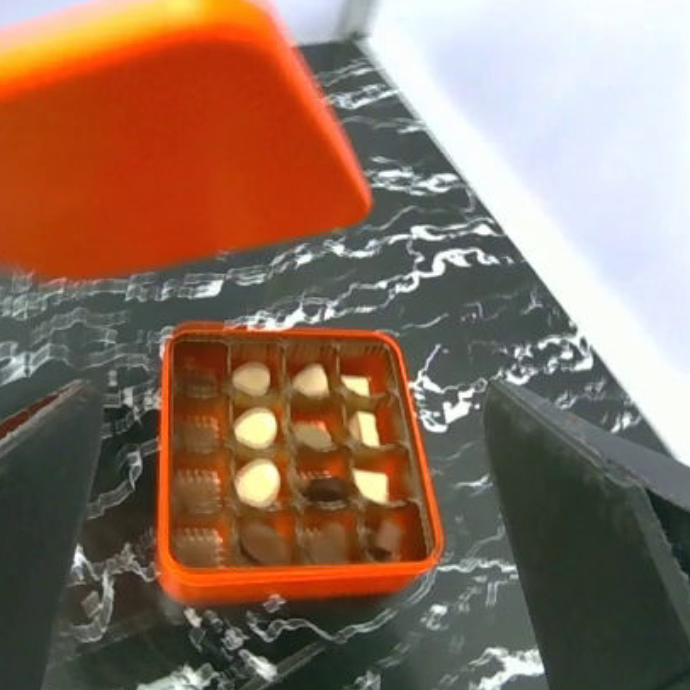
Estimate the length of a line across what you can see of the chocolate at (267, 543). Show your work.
Real span ≈ 3.2 cm
Edge pixels: (240, 543), (286, 543)
Apparent span = 286 − 240 = 46 px
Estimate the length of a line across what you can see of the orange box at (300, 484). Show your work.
Real span ≈ 19.2 cm
Edge pixels: (300, 328), (300, 597)
Apparent span = 597 − 328 = 269 px
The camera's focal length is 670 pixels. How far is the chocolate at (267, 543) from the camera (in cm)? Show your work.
Distance = focal length × real span / apparent span = 670 × 3.2 / 46 = 46.6 cm
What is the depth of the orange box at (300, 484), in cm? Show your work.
Distance = focal length × real span / apparent span = 670 × 19.2 / 269 = 47.8 cm
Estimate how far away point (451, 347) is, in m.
0.614
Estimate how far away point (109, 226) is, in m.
0.260
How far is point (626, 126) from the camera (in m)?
0.604
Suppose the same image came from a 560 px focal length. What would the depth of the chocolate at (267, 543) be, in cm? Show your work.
Distance = focal length × real span / apparent span = 560 × 3.2 / 46 = 39.0 cm
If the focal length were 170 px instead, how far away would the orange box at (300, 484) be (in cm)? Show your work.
Distance = focal length × real span / apparent span = 170 × 19.2 / 269 = 12.1 cm
